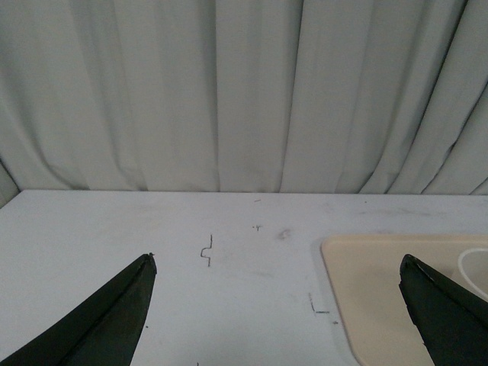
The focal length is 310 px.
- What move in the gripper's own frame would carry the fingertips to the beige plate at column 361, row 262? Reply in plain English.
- Approximately 16.8 centimeters right, 25.5 centimeters down and 25.9 centimeters forward.
